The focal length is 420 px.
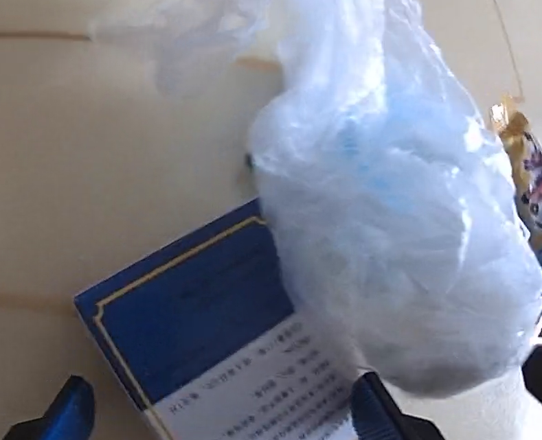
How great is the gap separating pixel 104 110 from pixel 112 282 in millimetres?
66

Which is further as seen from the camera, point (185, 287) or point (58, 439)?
point (185, 287)

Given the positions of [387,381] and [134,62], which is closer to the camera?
[387,381]

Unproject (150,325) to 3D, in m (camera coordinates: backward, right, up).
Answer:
(-0.103, -0.031, -0.027)

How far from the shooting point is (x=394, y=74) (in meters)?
0.111

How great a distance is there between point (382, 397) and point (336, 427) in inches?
1.03

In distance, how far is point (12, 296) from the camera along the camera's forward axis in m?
0.113

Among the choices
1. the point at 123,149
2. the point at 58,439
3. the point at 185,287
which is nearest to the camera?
the point at 58,439

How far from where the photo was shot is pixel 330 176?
104mm

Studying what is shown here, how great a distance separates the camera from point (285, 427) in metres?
0.109

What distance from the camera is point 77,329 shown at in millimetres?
118

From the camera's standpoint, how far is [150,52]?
0.148 metres

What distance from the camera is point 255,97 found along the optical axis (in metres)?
0.156

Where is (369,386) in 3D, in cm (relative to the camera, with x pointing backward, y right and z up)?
(-10.3, 2.7, -4.3)

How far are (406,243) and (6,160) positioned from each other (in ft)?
0.411

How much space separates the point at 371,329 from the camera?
10.3 centimetres

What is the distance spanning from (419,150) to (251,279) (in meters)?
0.056

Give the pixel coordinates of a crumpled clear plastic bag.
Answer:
(371, 176)
